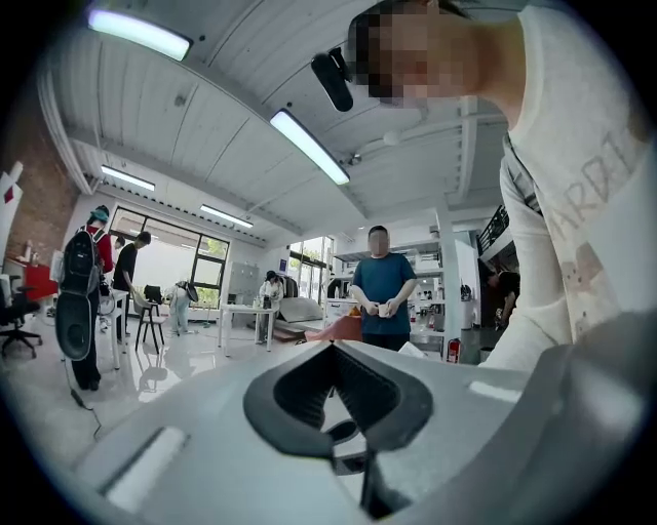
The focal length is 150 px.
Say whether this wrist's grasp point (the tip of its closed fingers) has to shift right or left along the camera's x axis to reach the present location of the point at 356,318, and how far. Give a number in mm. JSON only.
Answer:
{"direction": "right", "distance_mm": 258}

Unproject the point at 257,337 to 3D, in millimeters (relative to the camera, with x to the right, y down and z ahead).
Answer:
(-1489, 1532, 2835)

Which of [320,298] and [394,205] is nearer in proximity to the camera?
[394,205]

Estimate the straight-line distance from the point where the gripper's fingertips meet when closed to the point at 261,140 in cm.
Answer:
239.2

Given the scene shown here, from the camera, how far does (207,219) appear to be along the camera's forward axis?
12.063ft

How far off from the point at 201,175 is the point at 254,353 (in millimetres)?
3263

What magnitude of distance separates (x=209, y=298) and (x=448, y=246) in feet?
19.843

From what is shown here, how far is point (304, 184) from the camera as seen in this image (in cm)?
248.5

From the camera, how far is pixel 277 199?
2.926 meters

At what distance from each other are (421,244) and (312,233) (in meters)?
2.799

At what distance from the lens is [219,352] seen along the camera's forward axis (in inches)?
79.56

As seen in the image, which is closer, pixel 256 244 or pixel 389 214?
pixel 389 214

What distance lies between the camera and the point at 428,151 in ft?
5.138

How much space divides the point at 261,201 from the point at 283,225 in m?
0.931

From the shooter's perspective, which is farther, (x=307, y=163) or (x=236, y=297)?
(x=236, y=297)

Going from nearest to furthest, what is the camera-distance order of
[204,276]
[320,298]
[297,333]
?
[297,333] → [204,276] → [320,298]

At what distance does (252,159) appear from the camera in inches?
74.24

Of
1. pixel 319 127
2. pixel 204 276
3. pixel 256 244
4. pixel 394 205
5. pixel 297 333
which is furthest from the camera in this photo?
pixel 256 244

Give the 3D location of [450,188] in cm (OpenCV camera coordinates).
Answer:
(210.8, -132.6, 213.8)

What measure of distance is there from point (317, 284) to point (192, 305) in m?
4.732

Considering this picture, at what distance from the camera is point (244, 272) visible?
4256 millimetres

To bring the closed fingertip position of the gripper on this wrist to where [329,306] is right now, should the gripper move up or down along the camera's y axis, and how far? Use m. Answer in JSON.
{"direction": "down", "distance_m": 0.709}

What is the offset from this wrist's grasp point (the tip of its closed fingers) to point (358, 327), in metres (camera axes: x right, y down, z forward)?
(0.284, 0.586, 1.351)

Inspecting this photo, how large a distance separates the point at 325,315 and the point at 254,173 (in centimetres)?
274.6

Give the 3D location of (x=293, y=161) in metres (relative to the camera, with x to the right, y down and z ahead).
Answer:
(-0.529, -1.490, 1.975)

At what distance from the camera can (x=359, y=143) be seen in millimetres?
1631

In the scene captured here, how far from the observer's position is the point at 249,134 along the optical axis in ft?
4.864
